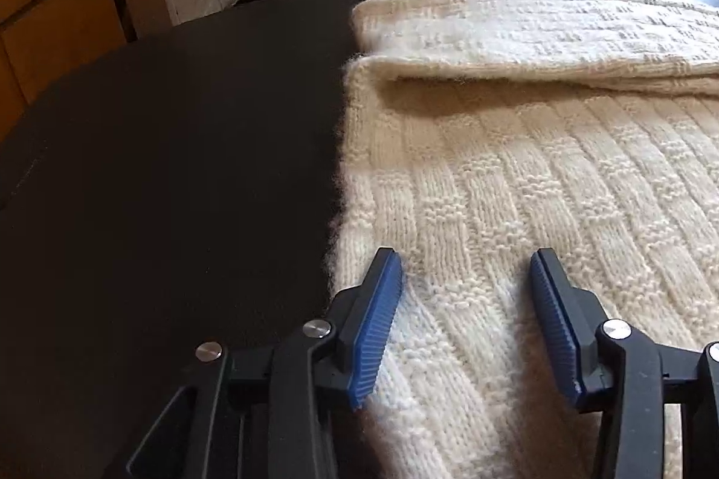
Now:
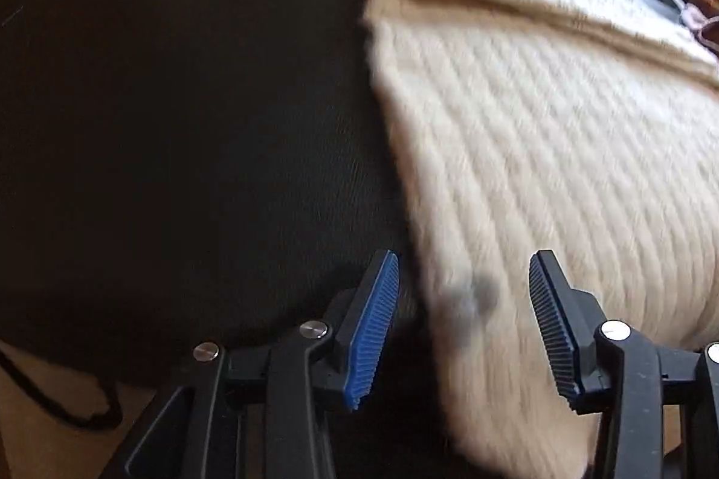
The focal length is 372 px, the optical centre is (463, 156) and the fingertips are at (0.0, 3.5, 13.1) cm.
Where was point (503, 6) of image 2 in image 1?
[563, 85]
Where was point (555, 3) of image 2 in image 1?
[640, 59]
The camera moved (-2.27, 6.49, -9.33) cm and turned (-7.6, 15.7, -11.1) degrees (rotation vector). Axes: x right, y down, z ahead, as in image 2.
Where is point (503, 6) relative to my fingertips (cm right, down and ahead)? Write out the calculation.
Same point in image 1: (563, 85)
Lens distortion: too large to triangulate
Estimated depth ≈ 27.2 cm
Right of the camera ≈ 3.1 cm
Down from the camera ≈ -11.8 cm
Offset = (right, down, depth) - fingertips = (3.1, -11.8, 27.2) - (0.0, 3.5, 13.1) = (3.1, -15.3, 14.1) cm
Would closing now pinch that exact spot? no
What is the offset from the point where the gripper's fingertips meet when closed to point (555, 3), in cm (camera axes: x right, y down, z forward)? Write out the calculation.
Same point in image 1: (640, 59)
Lens distortion: too large to triangulate
Estimated depth ≈ 27.9 cm
Right of the camera ≈ 7.5 cm
Down from the camera ≈ -12.6 cm
Offset = (right, down, depth) - fingertips = (7.5, -12.6, 27.9) - (0.0, 3.5, 13.1) = (7.5, -16.1, 14.8) cm
Would closing now pinch that exact spot? no
